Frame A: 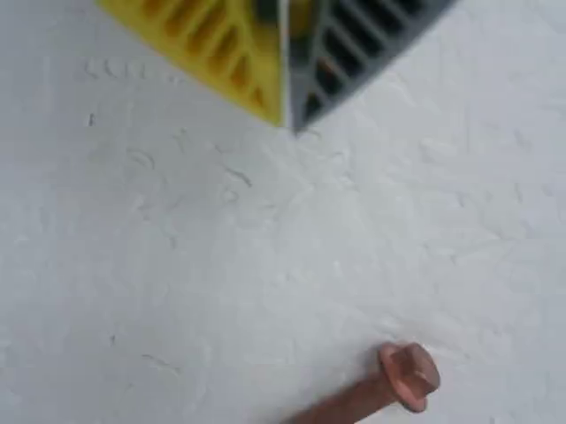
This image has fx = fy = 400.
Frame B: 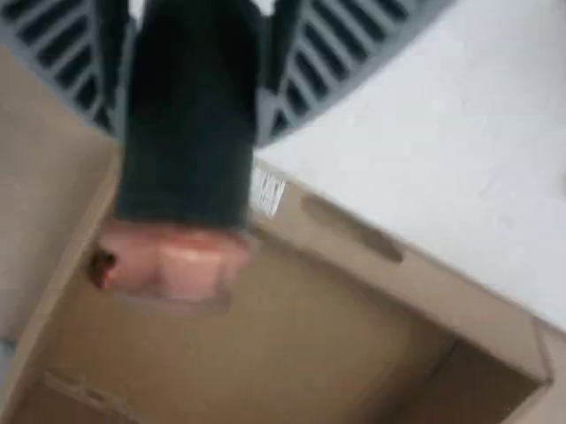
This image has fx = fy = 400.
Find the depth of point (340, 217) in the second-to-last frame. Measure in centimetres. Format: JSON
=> {"estimate_cm": 18.1}
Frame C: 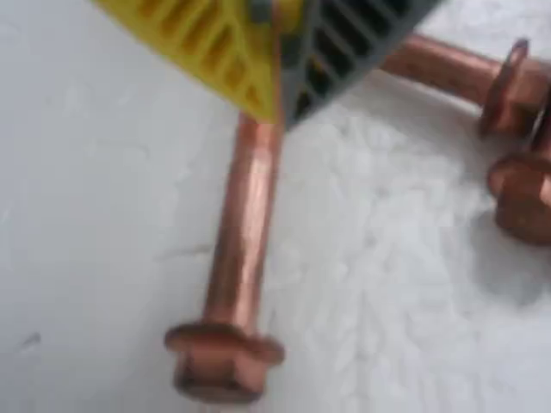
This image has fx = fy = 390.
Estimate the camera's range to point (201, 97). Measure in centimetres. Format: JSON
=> {"estimate_cm": 17.1}
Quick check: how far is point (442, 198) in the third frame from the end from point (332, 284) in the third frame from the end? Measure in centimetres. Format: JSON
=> {"estimate_cm": 6.3}
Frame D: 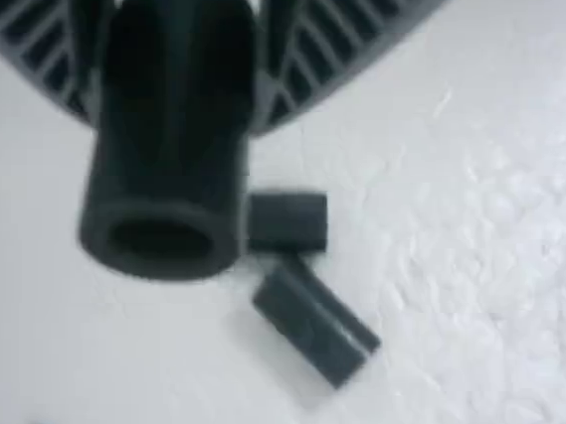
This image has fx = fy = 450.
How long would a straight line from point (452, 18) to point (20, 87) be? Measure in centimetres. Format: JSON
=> {"estimate_cm": 23.4}
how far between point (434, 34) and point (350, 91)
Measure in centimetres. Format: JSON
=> {"estimate_cm": 5.3}
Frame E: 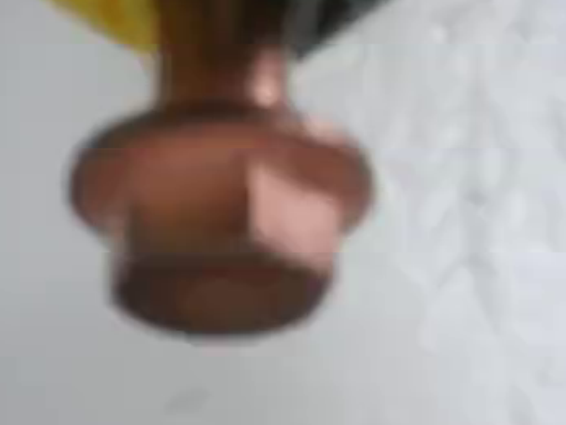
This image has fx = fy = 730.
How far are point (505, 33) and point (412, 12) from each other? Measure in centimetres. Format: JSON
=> {"estimate_cm": 2.4}
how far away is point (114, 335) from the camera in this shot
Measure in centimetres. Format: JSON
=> {"estimate_cm": 19.1}
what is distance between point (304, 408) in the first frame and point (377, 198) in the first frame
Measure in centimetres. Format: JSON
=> {"estimate_cm": 10.3}
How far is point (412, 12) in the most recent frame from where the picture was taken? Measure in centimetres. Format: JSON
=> {"estimate_cm": 18.6}
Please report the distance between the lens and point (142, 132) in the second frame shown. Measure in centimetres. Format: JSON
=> {"estimate_cm": 8.1}
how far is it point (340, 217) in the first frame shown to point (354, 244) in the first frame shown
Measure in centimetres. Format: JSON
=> {"estimate_cm": 1.4}
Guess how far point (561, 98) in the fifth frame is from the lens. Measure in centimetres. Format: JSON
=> {"estimate_cm": 18.7}
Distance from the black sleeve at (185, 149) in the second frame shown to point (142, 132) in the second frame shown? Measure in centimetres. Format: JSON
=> {"estimate_cm": 1.0}
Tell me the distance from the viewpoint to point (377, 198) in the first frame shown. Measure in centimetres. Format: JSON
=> {"estimate_cm": 18.1}
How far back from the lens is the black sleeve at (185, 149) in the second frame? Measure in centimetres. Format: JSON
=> {"estimate_cm": 7.9}
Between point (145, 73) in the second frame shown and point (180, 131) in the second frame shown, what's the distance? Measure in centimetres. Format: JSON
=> {"estimate_cm": 1.6}
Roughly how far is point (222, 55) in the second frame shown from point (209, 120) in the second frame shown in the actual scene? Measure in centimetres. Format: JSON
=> {"estimate_cm": 1.4}
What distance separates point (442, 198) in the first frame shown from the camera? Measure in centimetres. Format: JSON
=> {"estimate_cm": 18.1}
